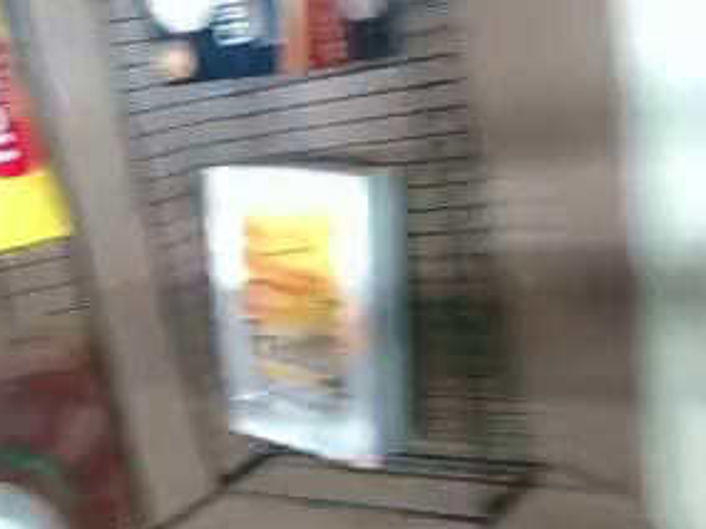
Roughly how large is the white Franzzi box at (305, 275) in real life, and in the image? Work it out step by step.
Actual span ≈ 16.2 cm
Endpoints: (302, 166), (311, 454)
Apparent span = √((311 − 302)² + (454 − 166)²) = 288 px
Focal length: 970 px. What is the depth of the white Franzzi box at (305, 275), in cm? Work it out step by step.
Depth = focal length × actual span / apparent span = 970 × 16.2 / 288 = 54.6 cm
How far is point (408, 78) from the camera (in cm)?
49.2
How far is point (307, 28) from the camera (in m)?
0.449
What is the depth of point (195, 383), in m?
0.651
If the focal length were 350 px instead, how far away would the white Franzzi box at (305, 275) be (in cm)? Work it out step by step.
Depth = focal length × actual span / apparent span = 350 × 16.2 / 288 = 19.7 cm
